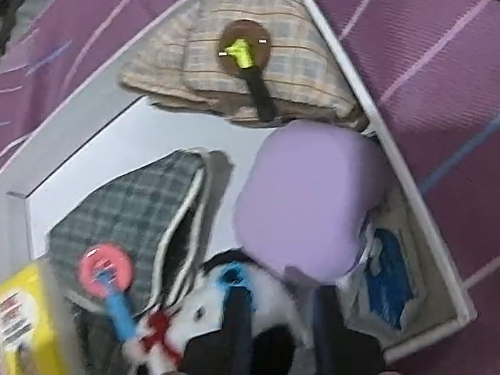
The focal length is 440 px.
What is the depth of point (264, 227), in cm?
17.1
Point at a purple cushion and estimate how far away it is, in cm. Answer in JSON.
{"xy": [314, 182], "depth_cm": 16.1}
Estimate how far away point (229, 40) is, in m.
0.169
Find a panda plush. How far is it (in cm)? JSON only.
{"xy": [164, 332], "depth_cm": 16.6}
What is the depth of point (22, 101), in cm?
31.4
